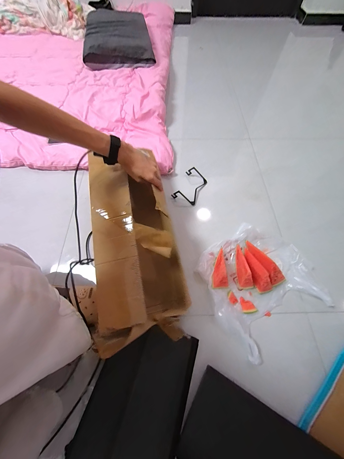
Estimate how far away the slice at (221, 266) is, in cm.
54.4
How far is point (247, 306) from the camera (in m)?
0.521
